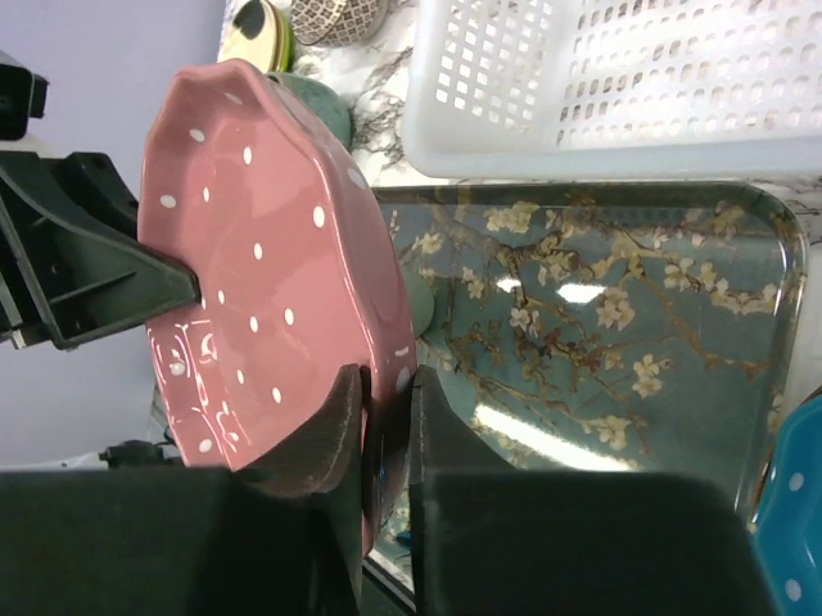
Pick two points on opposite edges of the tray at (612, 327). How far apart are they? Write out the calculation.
Real span ≈ 24.1 cm
Opposite edges: (434, 292), (787, 360)
Apparent span = √((787 − 434)² + (360 − 292)²) = 359 px
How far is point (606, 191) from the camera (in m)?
0.31
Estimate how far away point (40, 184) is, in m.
0.25
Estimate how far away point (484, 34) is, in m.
0.34
